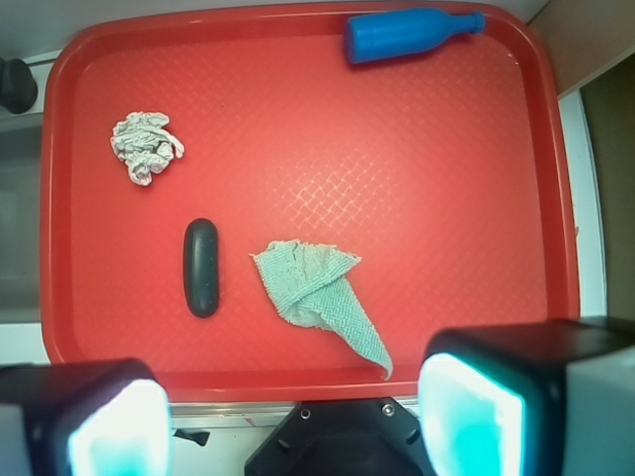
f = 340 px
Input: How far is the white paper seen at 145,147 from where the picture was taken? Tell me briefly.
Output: The white paper seen at 145,147 is at a depth of 0.278m.
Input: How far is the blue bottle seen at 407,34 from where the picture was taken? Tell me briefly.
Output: The blue bottle seen at 407,34 is at a depth of 0.282m.
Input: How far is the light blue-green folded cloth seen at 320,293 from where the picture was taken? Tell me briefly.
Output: The light blue-green folded cloth seen at 320,293 is at a depth of 0.270m.
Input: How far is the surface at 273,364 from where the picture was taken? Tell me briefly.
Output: The surface at 273,364 is at a depth of 0.284m.
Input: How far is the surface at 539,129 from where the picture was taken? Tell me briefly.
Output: The surface at 539,129 is at a depth of 0.298m.
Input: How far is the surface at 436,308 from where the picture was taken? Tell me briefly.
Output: The surface at 436,308 is at a depth of 0.291m.
